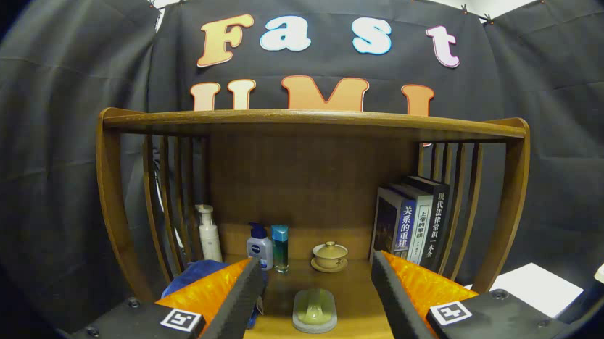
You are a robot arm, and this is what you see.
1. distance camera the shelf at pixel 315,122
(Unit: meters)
Depth: 0.202 meters.
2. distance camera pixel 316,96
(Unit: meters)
Depth: 0.875 meters.
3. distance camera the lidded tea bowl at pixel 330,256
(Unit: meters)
Depth: 0.482 meters.
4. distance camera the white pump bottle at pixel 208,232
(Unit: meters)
Depth: 0.481 meters.
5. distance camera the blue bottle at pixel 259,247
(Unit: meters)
Depth: 0.494 meters.
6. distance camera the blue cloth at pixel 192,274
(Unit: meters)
Depth: 0.368 meters.
